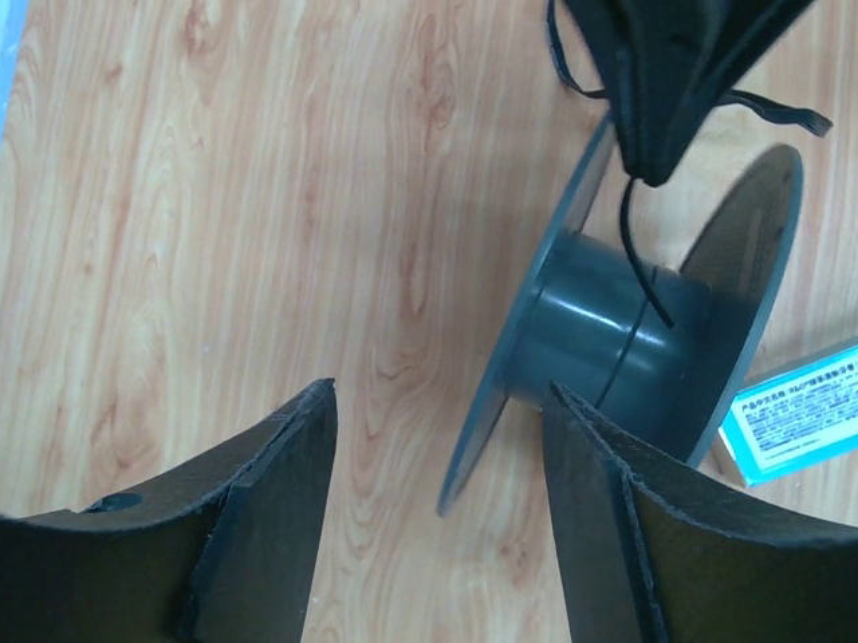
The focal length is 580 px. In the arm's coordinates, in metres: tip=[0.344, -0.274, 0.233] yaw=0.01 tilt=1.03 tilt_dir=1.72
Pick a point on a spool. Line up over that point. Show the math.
Spool: pixel (589, 336)
Spot straight below the gripper: (518, 397)
Offset right in the picture: about 0.039 m
Offset up in the picture: about 0.023 m
Picture right, in the arm's axes = (cos(yaw), sin(yaw)) = (cos(0.01), sin(0.01)) = (1.000, 0.010)
Picture up, in the arm's axes = (-sin(yaw), cos(yaw)) = (-0.010, 1.000)
Move = offset right * picture right + offset up * picture up = 0.039 * (1.000, 0.010) + 0.023 * (-0.010, 1.000) = (0.039, 0.023) m
Target = tip + move = (0.344, -0.274) + (0.039, 0.023) = (0.383, -0.251) m
Distance to move = sqrt(0.039^2 + 0.023^2) = 0.045 m
Lined up before the move (within 0.02 m)? 0.045 >= 0.02, so no
